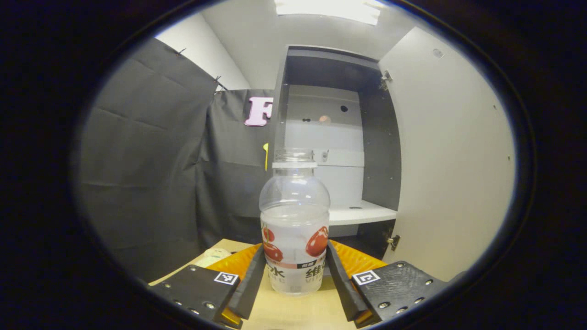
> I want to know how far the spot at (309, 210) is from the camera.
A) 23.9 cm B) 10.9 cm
B
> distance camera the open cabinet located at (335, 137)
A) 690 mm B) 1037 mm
A
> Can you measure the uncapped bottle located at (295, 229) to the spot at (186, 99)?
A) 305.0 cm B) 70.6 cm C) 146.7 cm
C
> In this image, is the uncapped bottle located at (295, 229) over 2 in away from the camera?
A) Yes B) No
A
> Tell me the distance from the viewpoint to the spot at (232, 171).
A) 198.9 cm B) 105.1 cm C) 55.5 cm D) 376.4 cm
B
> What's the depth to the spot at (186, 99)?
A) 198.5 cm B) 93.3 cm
B
